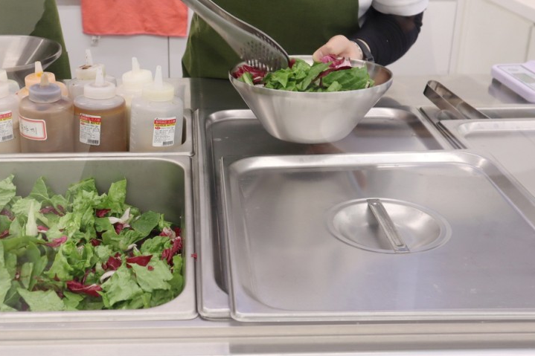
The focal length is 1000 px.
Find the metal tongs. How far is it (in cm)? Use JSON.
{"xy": [229, 25], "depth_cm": 123.5}
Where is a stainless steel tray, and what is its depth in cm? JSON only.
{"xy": [259, 142], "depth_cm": 128.7}
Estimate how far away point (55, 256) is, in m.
1.049
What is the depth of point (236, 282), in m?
0.978
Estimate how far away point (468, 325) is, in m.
0.930
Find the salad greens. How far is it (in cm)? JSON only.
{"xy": [39, 253], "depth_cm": 104.1}
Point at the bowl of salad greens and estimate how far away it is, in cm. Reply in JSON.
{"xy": [312, 96], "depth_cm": 115.5}
